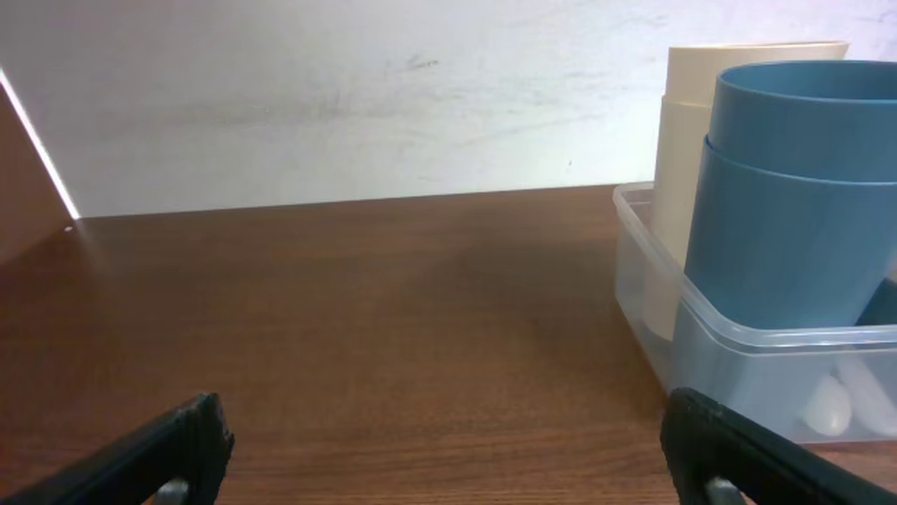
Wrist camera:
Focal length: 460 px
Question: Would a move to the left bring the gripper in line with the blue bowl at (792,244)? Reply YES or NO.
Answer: NO

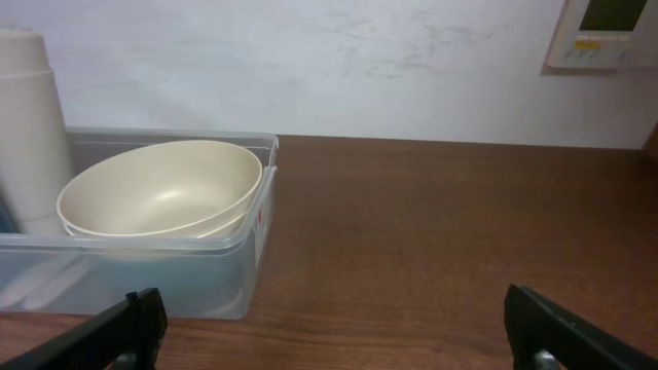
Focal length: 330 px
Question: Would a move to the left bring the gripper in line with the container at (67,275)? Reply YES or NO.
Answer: YES

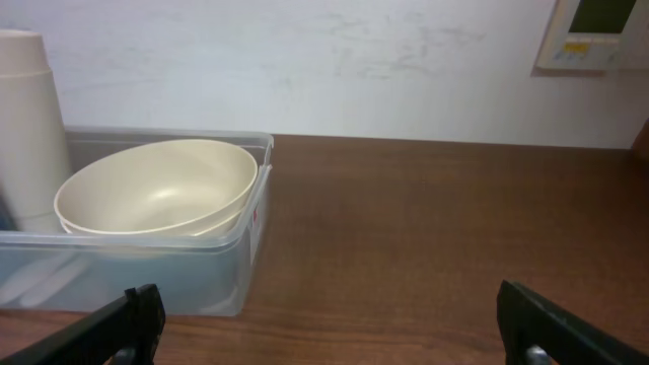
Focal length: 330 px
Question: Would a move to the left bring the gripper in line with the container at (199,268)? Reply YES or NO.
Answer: YES

